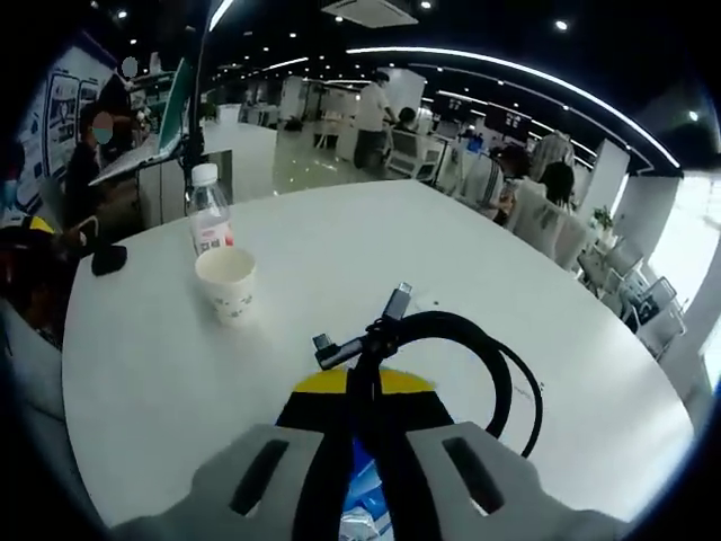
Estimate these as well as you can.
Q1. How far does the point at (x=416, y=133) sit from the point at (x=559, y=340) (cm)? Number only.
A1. 253.0

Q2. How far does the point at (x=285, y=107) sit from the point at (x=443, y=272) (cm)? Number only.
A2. 581.8

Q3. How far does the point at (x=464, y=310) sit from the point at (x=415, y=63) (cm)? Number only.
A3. 598.4

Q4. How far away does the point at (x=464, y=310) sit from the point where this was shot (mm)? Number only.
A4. 367

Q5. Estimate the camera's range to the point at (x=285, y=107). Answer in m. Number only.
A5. 4.471

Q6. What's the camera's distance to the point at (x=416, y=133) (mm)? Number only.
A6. 2287

